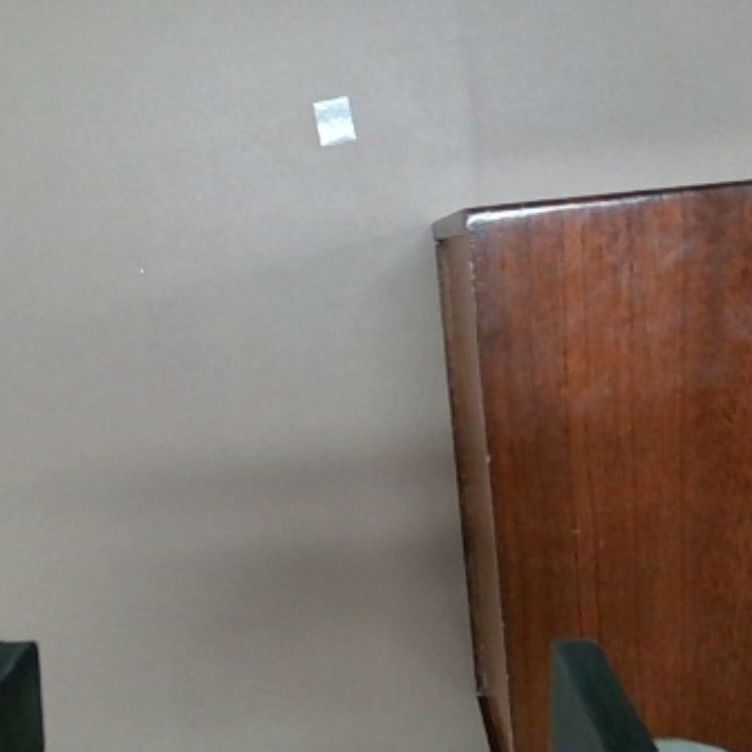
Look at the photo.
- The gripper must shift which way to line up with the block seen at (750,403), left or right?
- right
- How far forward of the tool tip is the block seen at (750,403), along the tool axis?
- 22.7 cm
